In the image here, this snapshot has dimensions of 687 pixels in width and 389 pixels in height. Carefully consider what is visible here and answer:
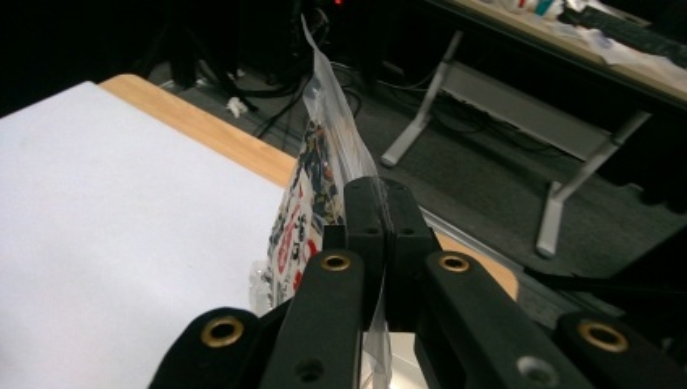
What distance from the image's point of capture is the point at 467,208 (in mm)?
1446

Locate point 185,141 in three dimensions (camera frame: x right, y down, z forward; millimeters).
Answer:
(-249, -83, 555)

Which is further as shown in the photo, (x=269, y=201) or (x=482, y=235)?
(x=482, y=235)

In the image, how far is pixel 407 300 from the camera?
8.2cm

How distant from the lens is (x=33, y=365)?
0.34 meters

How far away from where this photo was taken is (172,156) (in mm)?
532

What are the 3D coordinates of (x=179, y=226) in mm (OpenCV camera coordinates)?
(-214, 42, 460)

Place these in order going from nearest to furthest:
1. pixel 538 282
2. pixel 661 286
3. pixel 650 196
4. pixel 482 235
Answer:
pixel 661 286 < pixel 538 282 < pixel 482 235 < pixel 650 196

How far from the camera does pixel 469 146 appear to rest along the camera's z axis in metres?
1.71

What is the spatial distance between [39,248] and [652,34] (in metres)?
1.49

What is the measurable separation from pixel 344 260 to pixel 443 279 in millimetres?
20

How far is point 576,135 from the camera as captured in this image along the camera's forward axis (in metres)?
1.39

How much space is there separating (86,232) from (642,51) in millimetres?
1314

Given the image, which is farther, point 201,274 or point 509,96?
point 509,96

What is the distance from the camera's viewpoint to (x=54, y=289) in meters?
0.39

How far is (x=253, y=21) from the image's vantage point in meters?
1.56

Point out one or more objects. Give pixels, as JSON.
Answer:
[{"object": "thin bag", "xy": [324, 174]}]

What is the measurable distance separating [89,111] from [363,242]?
0.64 metres
